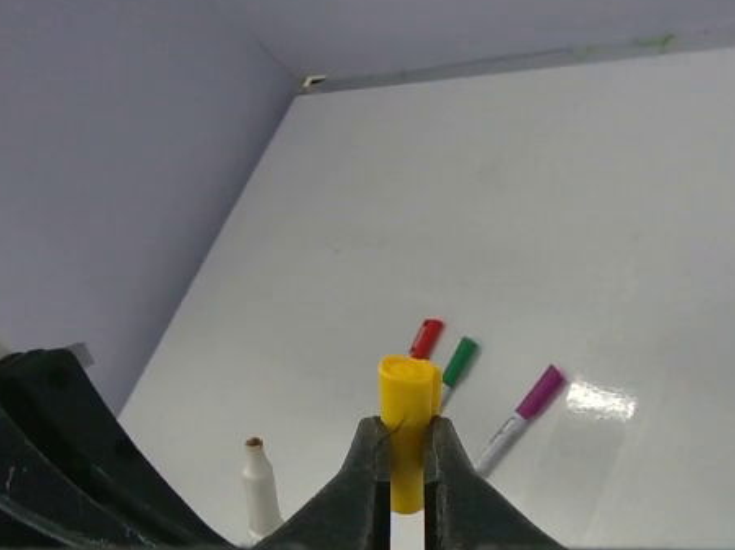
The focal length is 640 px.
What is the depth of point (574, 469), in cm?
41.6
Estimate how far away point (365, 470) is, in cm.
10.8
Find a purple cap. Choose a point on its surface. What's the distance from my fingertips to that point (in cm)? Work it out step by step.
Where the fingertips would meet: pixel (409, 431), depth ≈ 15.0 cm
Purple cap: pixel (539, 395), depth ≈ 44.4 cm
Ahead = object depth - fingertip depth = 44.4 - 15.0 = 29.4 cm
Right of the fingertips ≈ 8.8 cm
Down from the fingertips ≈ 0.7 cm
Straight-line distance = sqrt(ahead^2 + right^2 + down^2) = sqrt(29.4^2 + 8.8^2 + 0.7^2) = 30.7 cm
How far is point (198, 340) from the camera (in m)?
0.735
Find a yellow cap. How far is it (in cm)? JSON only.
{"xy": [409, 382], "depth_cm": 13.3}
